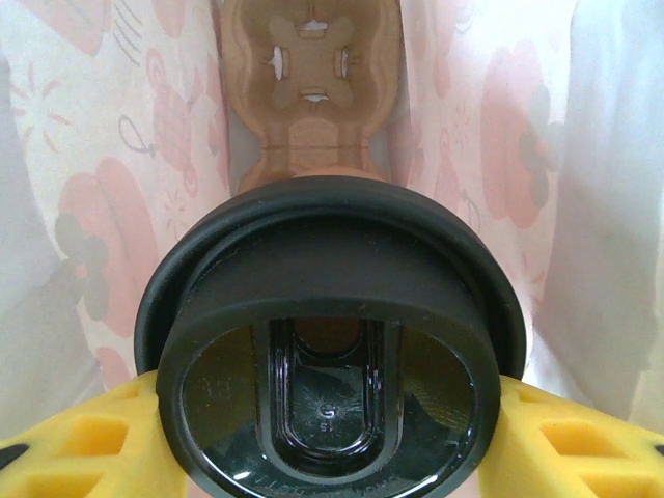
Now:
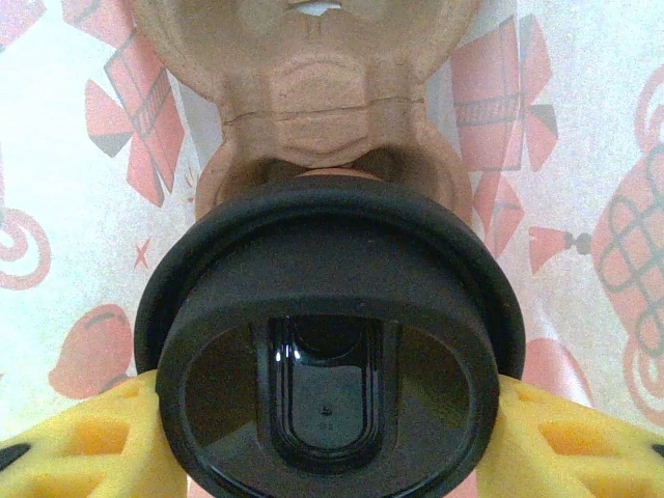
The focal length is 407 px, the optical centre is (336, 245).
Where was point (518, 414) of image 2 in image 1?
on the gripper
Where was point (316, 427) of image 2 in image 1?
moved
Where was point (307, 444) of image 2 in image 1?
moved
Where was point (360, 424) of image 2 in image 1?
moved
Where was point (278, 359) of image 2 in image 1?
moved
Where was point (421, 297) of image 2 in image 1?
on the gripper
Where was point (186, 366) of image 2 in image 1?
on the gripper
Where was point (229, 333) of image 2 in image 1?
on the gripper
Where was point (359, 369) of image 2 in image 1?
moved
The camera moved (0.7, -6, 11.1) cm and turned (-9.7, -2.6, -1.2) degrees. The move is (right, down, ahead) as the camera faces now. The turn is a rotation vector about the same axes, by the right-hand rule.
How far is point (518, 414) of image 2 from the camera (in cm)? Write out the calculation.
Match in image 1: it moves with the camera, so can't triangulate
Depth by eye ≈ 7.2 cm
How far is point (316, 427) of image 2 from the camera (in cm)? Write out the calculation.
Match in image 1: it moved, so can't triangulate
Depth by eye ≈ 8.2 cm
